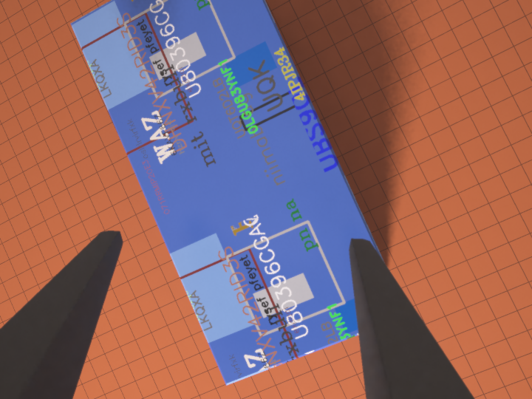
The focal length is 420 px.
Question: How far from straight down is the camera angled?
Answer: 10°.

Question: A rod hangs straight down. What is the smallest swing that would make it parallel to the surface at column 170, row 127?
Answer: 90°.

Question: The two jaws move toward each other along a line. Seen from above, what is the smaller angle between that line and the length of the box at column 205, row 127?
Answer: 64°.

